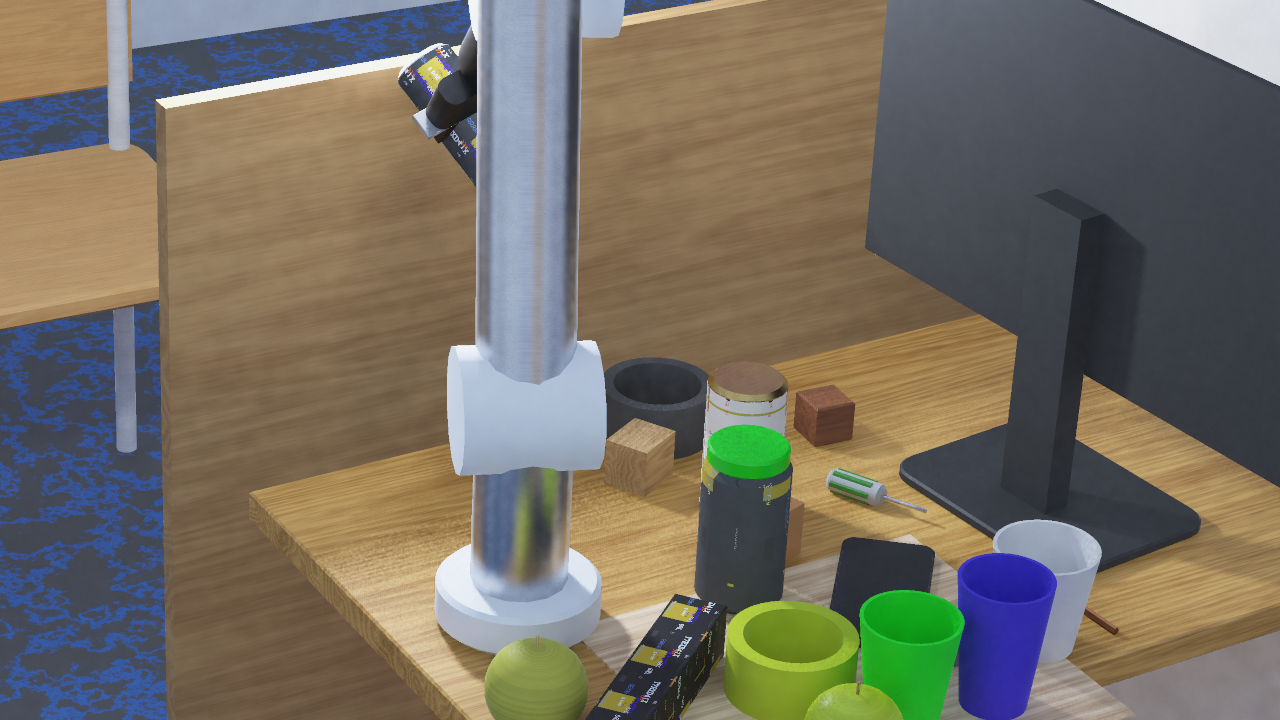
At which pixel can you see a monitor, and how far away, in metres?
[1085,246], 2.644 metres

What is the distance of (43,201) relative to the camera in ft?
13.961

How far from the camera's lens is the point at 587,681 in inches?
95.88

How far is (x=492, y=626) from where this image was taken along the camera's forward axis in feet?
8.265

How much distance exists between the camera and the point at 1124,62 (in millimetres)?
2582

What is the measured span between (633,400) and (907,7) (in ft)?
1.323

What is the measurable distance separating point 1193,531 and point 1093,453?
0.139m

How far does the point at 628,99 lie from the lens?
2.947 m

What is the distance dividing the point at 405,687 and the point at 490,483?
0.650 m

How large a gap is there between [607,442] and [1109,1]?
63.9 cm

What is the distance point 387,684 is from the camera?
121.65 inches

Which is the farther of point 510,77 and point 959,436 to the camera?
point 959,436

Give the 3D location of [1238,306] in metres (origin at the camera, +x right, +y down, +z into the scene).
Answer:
(0.460, -0.041, 2.546)

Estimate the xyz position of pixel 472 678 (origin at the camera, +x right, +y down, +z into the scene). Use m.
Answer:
(-0.127, 0.241, 2.508)

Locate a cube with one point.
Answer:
(824, 415)

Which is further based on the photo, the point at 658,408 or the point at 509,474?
the point at 658,408

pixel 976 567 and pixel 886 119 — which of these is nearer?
pixel 976 567

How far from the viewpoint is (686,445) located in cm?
282.4

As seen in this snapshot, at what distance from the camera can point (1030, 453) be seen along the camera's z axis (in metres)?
2.748
